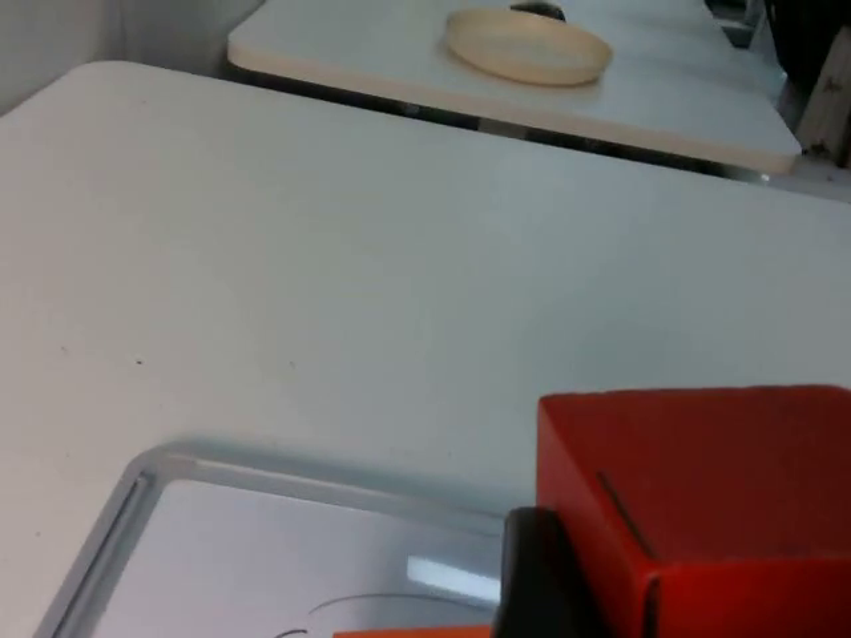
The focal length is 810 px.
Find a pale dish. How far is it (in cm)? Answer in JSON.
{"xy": [528, 45], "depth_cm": 97.1}
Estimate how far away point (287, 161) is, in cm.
60.3
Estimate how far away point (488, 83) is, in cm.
86.4
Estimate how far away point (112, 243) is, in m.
0.481
